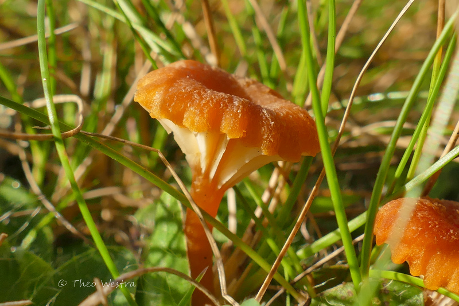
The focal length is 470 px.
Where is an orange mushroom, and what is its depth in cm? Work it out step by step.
Position in the image: (222, 136)
Opposite edges: (203, 303), (217, 69)
Size in pixels = √((217 - 203)² + (303 - 69)²) = 234 px
Physical size ≈ 3.3 cm
Distance = focal length · physical size / size in pixels = 470 · 3.3 / 234 = 6.6 cm
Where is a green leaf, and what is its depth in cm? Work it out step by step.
Position in the image: (163, 253)
Opposite edges: (162, 303), (164, 193)
Size in pixels = √((164 - 162)² + (303 - 193)²) = 110 px
Physical size ≈ 1.8 cm
Distance = focal length · physical size / size in pixels = 470 · 1.8 / 110 = 7.7 cm
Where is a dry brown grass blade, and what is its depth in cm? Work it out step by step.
Position in the image: (136, 274)
Opposite edges: (0, 305), (206, 289)
Size in pixels = √((206 - 0)² + (305 - 289)²) = 207 px
Physical size ≈ 2.3 cm
Distance = focal length · physical size / size in pixels = 470 · 2.3 / 207 = 5.2 cm
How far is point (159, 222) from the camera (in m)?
0.079
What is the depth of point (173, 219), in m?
0.079
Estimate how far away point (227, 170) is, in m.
0.070
